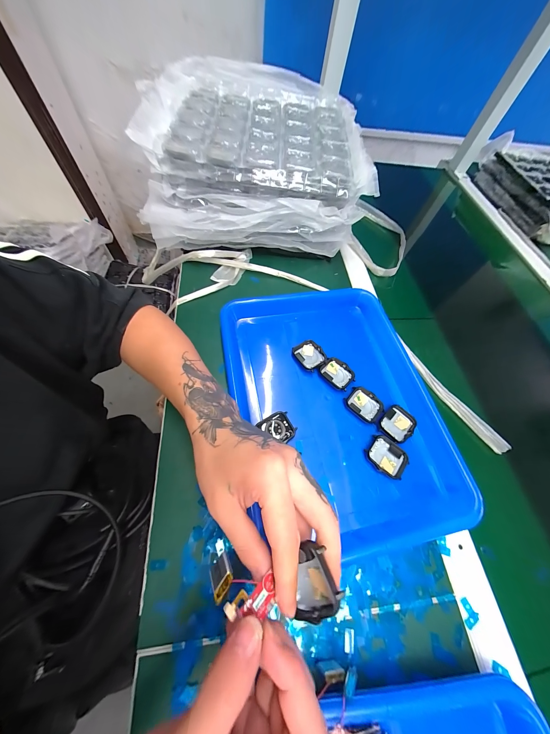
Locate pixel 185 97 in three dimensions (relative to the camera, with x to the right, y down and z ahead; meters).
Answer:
(-0.157, -0.474, 0.412)

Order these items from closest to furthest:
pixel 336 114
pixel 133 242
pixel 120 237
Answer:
1. pixel 336 114
2. pixel 120 237
3. pixel 133 242

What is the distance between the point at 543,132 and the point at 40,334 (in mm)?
2014

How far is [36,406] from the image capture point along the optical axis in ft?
0.775

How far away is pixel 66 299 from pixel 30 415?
12.2 cm

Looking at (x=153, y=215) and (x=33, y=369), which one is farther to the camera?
(x=153, y=215)

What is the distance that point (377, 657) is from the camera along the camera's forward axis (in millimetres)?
209

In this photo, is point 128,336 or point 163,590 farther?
point 128,336

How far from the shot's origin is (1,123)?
0.760 m

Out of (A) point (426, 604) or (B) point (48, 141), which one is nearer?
(A) point (426, 604)

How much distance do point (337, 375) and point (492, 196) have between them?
70.3 centimetres

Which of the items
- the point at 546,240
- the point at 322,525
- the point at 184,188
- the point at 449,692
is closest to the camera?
the point at 322,525

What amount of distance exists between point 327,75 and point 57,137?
965 millimetres

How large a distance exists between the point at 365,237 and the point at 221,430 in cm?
57.8

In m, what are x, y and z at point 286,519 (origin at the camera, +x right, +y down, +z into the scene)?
(0.007, 0.091, 0.140)

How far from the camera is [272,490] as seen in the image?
14.2 centimetres

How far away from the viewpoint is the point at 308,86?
475 millimetres

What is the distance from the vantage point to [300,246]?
0.423 metres

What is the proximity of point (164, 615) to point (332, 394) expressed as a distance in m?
0.279

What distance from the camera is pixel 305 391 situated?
32.1cm

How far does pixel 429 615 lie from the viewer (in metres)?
0.225

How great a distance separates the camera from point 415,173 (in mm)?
736

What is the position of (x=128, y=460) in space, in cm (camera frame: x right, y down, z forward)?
(-22.8, 14.5, 36.3)
